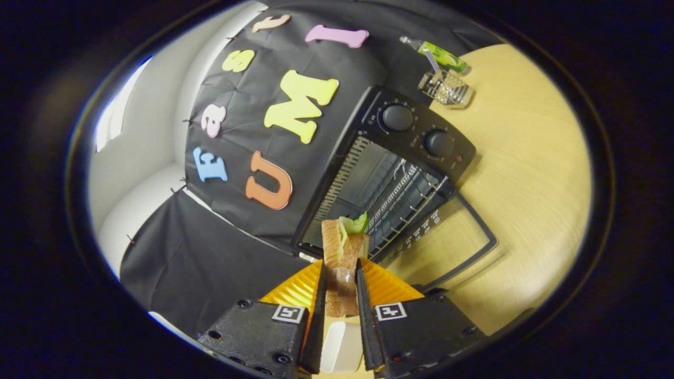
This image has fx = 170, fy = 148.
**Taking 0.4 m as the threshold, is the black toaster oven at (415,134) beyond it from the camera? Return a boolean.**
false

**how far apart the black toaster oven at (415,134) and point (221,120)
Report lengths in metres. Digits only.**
0.987

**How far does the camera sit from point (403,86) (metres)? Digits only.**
0.521

